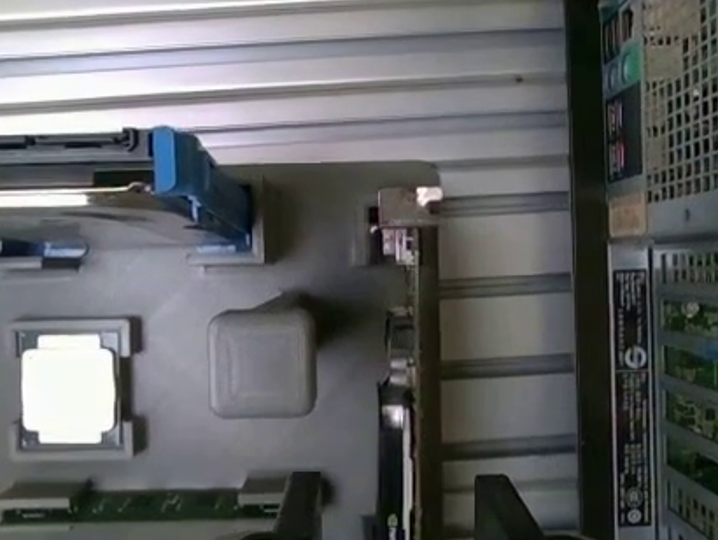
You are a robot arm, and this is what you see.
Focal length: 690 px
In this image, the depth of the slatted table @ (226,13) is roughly 33.6 cm.
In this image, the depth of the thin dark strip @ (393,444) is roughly 25.4 cm.
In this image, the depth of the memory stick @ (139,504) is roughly 31.2 cm.
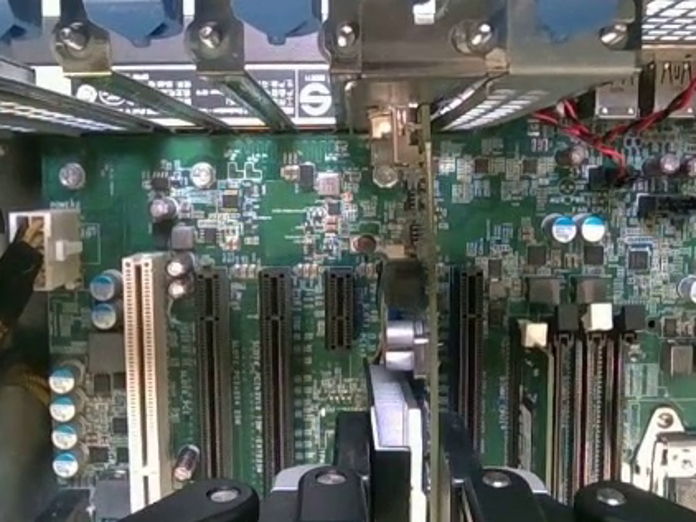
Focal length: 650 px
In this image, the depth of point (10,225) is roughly 18.4 cm.
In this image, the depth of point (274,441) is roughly 21.5 cm.
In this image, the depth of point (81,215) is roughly 20.7 cm.
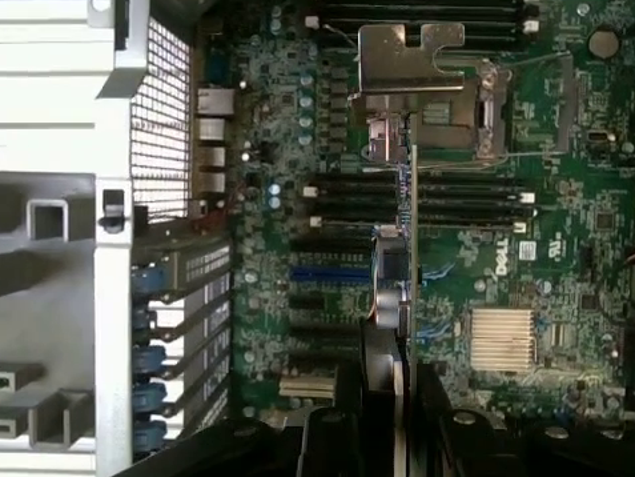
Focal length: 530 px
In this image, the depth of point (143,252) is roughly 27.3 cm.
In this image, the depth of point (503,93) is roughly 34.4 cm.
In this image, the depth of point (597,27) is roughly 34.1 cm.
